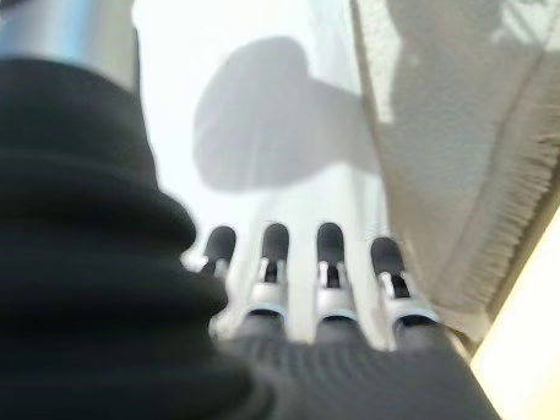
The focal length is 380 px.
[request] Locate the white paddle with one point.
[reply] I can't answer that: there isn't a white paddle in the photo.
